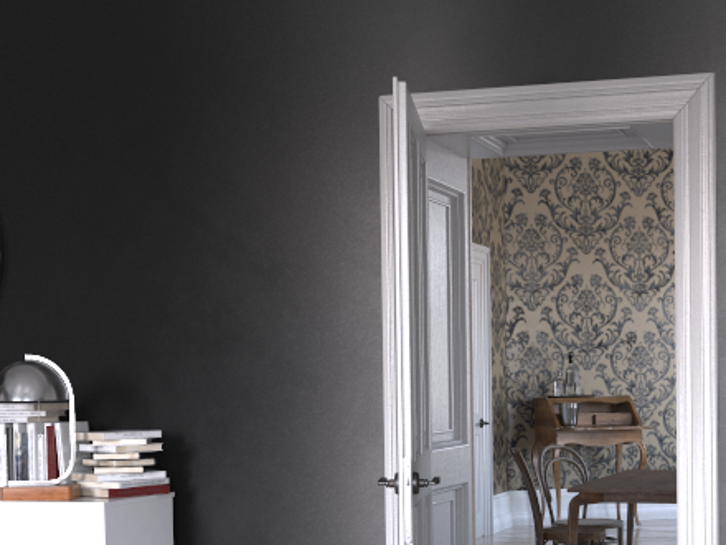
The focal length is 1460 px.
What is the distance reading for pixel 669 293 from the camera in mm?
14026

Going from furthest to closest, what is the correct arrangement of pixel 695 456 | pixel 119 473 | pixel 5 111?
1. pixel 5 111
2. pixel 119 473
3. pixel 695 456

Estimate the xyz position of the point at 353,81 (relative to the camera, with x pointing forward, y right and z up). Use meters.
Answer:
(6.27, -0.03, 0.79)

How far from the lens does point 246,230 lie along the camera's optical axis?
6.41 metres

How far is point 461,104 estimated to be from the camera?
20.0ft

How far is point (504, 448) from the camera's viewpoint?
13.4m

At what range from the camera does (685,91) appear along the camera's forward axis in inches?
227

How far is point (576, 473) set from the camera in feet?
44.8

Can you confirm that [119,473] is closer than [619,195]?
Yes

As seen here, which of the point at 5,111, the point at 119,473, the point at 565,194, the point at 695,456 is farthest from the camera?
the point at 565,194

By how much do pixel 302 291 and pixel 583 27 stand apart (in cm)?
160

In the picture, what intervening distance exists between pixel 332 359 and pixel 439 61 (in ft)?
4.30

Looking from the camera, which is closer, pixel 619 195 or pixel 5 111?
pixel 5 111

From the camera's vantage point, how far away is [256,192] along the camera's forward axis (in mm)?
6406

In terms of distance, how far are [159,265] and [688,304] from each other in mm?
2333

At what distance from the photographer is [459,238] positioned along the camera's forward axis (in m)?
6.70

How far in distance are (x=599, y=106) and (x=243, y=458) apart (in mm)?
2120

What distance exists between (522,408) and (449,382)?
7.15 m

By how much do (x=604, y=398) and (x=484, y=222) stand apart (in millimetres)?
1969

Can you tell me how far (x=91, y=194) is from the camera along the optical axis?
22.0 feet

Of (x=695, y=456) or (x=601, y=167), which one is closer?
(x=695, y=456)

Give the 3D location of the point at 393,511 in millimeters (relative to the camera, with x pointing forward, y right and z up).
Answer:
(6059, 124, -992)

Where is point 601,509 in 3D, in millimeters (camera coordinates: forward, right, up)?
(13657, 2261, -2242)
